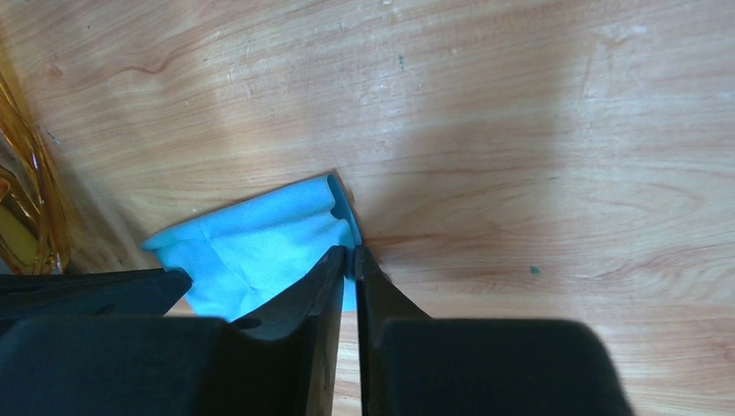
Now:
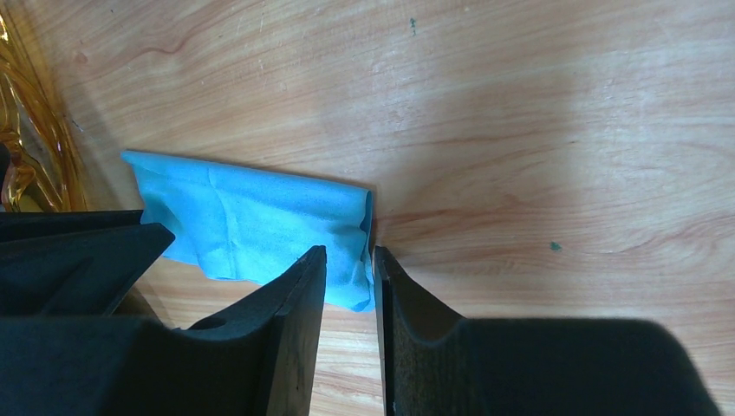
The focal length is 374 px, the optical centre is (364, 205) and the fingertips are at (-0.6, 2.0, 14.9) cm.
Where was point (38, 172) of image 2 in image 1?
[12, 184]
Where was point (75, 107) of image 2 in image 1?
[51, 120]
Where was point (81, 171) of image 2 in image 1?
[58, 181]
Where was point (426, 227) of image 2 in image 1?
[413, 249]
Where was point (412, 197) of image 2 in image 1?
[399, 221]
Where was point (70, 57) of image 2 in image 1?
[44, 70]
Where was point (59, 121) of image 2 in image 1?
[33, 132]
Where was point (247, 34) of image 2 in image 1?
[233, 59]
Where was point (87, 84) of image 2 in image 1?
[64, 97]
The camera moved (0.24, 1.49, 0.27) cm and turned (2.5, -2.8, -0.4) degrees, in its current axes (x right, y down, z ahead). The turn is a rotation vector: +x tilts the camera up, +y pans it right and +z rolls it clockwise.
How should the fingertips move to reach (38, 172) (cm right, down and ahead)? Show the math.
Same point in image 1: (12, 184)
Lens distortion: small
With the camera's turn undone = (12, 184) rotated by (-2.5, 2.8, 0.4) degrees = (46, 199)
Shift in y = 199 - 172 = 27 px
Pixels from centre = 199 - 205 = -6 px
Depth = (focal length * move down - pixels from centre * move ahead) / shift = (374 * 1.49 - (-6) * 0.27) / 27 = (557.26 - (-1.62)) / 27 = 558.88 / 27 = 20.7 cm
Right of the camera: about -18.3 cm
Down from the camera: about -1.9 cm
From the fingertips = (right, down, depth) - fingertips = (-18.3, -1.9, 20.7) - (-0.6, 2.0, 14.9) = (-17.7, -3.9, 5.8) cm
Between the fingers? no
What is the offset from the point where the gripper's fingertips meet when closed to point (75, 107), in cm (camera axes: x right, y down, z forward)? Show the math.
Same point in image 1: (51, 120)
Lens distortion: small
With the camera's turn undone = (51, 120) rotated by (-2.5, 2.8, 0.4) degrees = (84, 138)
Shift in y = 138 - 107 = 31 px
Pixels from centre = 138 - 205 = -67 px
Depth = (focal length * move down - pixels from centre * move ahead) / shift = (374 * 1.49 - (-67) * 0.27) / 31 = (557.26 - (-18.09)) / 31 = 575.35 / 31 = 18.6 cm
Right of the camera: about -14.6 cm
Down from the camera: about -4.9 cm
From the fingertips = (right, down, depth) - fingertips = (-14.6, -4.9, 18.6) - (-0.6, 2.0, 14.9) = (-14.0, -6.9, 3.7) cm
Between the fingers? no
